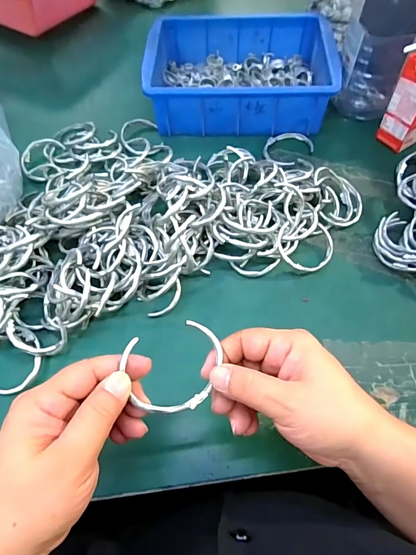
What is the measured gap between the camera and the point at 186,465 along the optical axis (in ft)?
1.01

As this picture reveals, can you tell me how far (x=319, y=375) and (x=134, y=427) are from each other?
0.395 feet

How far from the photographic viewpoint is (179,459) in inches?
12.33

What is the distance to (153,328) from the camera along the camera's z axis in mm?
358

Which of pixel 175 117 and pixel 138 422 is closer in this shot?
pixel 138 422

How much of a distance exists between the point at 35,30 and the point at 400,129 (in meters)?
0.59

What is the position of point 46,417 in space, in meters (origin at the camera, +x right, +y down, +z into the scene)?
(-0.088, 0.077, 0.199)

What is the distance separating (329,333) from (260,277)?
8.9 centimetres

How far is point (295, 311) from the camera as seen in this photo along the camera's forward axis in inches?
14.41

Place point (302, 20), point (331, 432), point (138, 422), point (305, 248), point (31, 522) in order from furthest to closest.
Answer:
point (302, 20) → point (305, 248) → point (138, 422) → point (331, 432) → point (31, 522)

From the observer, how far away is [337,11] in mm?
497

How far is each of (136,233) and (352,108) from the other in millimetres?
357

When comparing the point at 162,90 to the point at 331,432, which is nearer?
the point at 331,432

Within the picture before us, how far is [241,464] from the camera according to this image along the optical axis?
0.991 ft

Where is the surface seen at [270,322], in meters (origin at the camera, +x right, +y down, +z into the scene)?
(0.062, 0.044, 0.361)

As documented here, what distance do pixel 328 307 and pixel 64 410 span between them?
10.29 inches

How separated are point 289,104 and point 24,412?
1.426 ft

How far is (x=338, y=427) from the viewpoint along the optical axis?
0.21 meters

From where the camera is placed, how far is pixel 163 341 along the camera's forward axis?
0.35 metres

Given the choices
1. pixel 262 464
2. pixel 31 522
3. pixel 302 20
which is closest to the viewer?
pixel 31 522

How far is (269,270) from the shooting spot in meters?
0.38

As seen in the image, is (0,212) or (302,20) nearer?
(0,212)

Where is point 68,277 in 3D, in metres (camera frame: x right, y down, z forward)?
(-0.141, 0.000, 0.366)
